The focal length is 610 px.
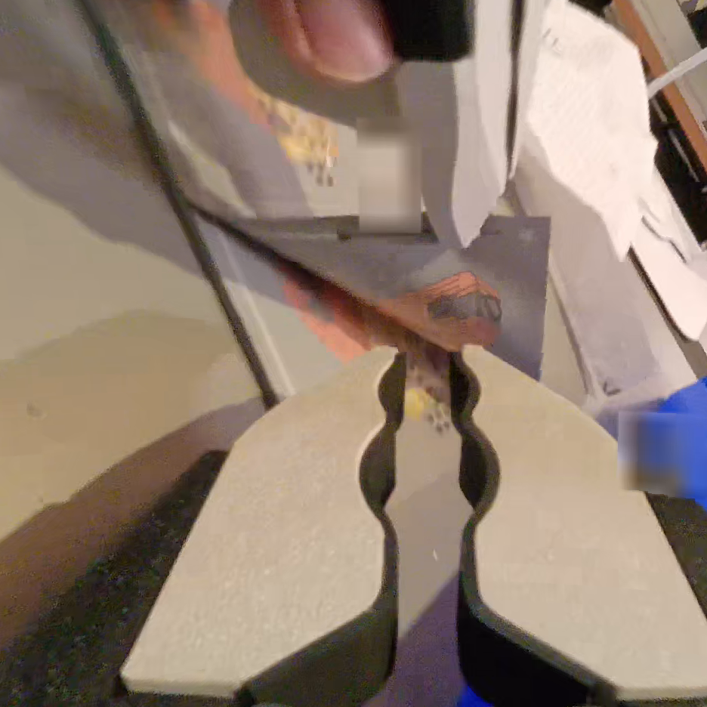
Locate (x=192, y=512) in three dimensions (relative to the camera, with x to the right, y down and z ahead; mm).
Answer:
(-21, 22, 85)

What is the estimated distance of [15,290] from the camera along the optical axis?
0.476 feet

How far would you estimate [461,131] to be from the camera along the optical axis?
123 millimetres

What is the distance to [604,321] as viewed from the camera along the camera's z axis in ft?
0.955

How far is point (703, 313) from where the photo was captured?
0.455m

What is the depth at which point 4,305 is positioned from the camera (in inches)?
5.59

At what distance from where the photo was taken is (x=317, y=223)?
0.182m

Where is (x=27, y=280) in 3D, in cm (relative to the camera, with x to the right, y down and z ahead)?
(-7.0, -1.5, 14.7)

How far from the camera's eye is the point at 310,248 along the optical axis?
17.9 cm

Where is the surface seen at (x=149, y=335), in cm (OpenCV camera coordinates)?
(-4.8, -0.3, 15.9)

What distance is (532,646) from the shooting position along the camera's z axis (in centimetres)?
6.3

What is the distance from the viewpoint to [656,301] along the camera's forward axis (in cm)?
40.5
